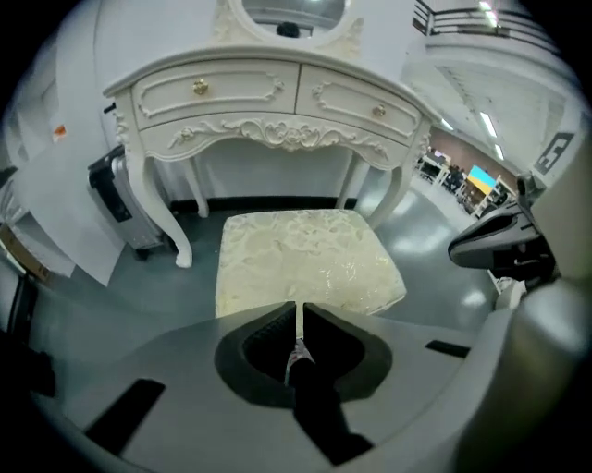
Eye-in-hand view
Does this frame include the stool?
Answer:
Yes.
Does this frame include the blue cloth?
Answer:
No.
